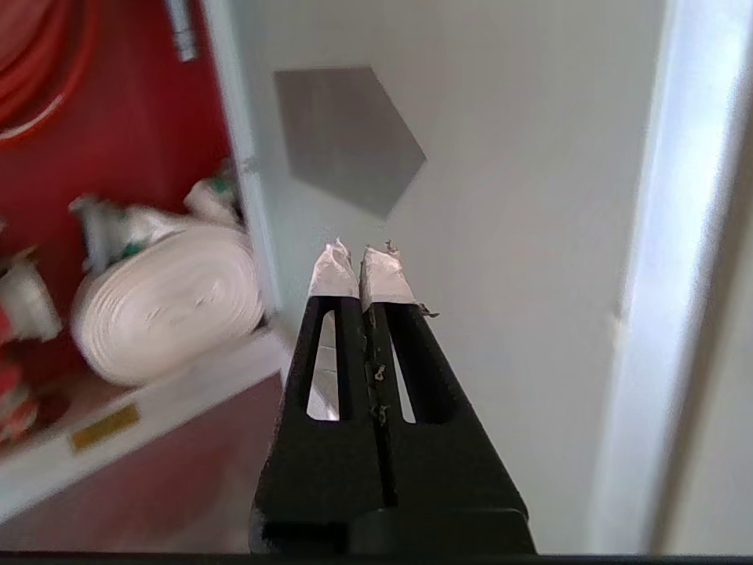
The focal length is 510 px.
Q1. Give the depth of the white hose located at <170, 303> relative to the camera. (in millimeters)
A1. Roughly 715 mm

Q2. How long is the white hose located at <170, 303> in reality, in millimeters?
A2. Roughly 263 mm

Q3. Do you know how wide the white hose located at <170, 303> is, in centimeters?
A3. Roughly 17.1 cm

